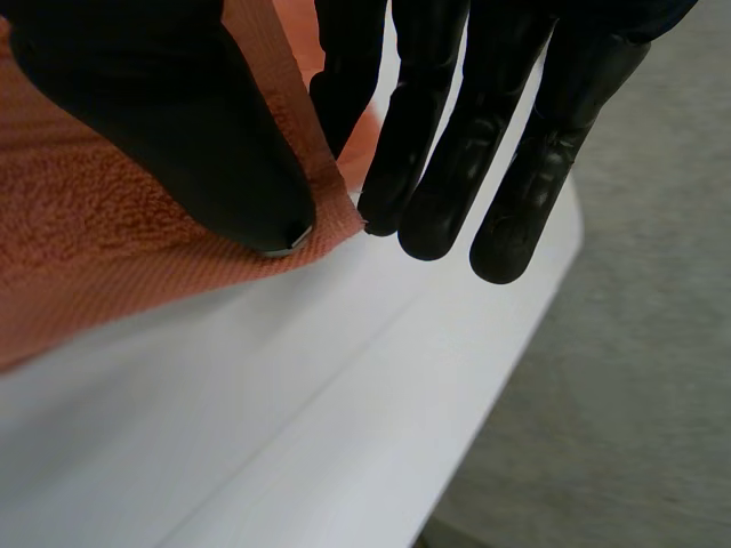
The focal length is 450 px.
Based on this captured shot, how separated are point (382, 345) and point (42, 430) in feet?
0.590

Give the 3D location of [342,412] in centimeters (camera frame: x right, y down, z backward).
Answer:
(-1.1, 8.0, -25.2)

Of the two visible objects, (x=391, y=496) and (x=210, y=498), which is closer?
(x=210, y=498)

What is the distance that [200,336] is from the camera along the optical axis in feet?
0.640

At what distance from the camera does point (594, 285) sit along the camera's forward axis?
27.10 inches

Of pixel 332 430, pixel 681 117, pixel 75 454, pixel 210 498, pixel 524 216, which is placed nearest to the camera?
pixel 524 216

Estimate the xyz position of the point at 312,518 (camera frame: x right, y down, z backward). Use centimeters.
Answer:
(-2.5, 12.7, -22.9)

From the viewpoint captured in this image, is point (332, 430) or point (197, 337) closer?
point (197, 337)

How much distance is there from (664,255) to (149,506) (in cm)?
67.2

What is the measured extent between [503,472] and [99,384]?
1019 millimetres

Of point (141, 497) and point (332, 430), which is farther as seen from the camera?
point (332, 430)

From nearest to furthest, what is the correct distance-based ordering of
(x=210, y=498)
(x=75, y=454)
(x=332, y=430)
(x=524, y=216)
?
(x=524, y=216), (x=75, y=454), (x=210, y=498), (x=332, y=430)

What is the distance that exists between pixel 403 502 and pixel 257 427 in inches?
5.00

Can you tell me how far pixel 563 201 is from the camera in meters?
0.597

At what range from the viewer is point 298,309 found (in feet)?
0.780

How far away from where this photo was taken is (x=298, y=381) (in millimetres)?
232

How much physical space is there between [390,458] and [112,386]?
0.173m

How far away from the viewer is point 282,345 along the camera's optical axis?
227 mm

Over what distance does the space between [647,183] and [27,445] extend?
0.676m

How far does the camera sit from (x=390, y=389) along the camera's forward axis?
28.5cm

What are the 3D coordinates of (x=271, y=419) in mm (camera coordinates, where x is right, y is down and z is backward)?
(-44, 72, -218)

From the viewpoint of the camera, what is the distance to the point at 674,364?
66.9cm

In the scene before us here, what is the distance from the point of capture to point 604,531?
35.44 inches
